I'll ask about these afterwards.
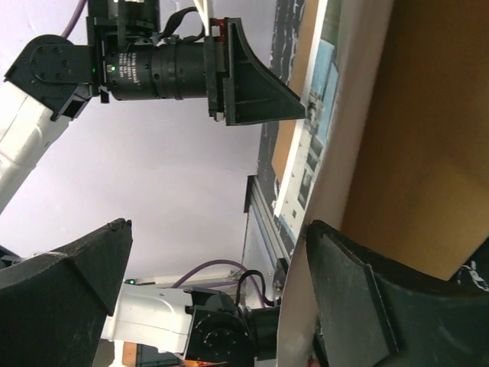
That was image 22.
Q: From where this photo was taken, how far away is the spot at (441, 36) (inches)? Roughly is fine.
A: 7 inches
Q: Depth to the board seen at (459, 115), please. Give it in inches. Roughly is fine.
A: 7 inches
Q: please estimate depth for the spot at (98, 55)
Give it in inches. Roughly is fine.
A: 12 inches
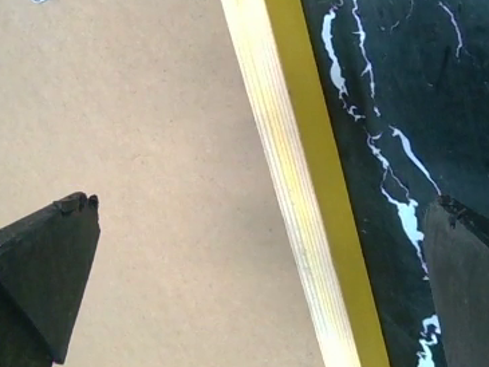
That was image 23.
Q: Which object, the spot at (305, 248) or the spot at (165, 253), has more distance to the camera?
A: the spot at (165, 253)
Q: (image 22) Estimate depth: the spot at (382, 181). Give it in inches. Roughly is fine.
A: 10 inches
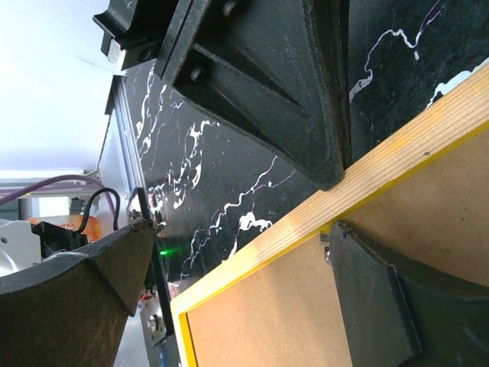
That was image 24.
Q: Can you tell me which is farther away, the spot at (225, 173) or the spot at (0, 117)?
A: the spot at (0, 117)
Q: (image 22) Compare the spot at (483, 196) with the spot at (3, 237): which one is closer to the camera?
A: the spot at (483, 196)
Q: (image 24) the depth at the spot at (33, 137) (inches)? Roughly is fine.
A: 24 inches
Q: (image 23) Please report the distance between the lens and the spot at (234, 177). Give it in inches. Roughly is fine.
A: 8 inches
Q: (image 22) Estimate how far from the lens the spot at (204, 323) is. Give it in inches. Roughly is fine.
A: 15 inches
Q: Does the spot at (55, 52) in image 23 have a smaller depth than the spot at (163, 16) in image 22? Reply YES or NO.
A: YES
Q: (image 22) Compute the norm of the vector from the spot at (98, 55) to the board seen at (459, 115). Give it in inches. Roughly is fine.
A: 12 inches
